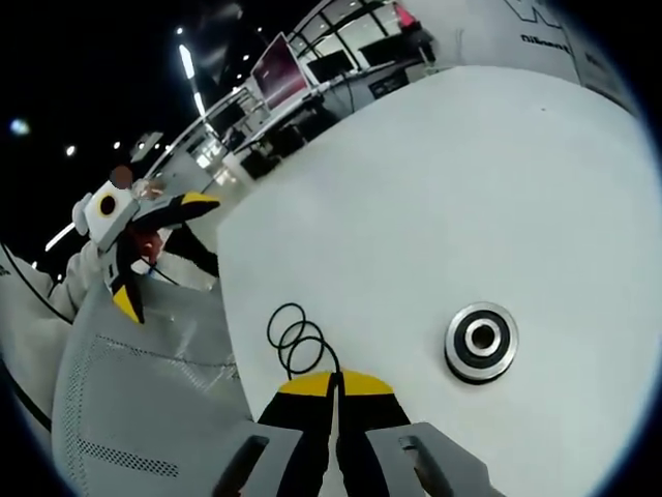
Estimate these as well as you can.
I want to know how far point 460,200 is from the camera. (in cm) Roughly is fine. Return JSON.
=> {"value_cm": 16}
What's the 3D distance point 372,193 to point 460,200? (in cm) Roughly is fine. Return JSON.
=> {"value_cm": 10}
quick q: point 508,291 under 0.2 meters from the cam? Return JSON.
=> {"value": true}
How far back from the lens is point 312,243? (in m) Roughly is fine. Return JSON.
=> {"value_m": 0.23}
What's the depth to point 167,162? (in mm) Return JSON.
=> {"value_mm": 3580}
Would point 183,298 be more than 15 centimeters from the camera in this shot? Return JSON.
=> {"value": true}
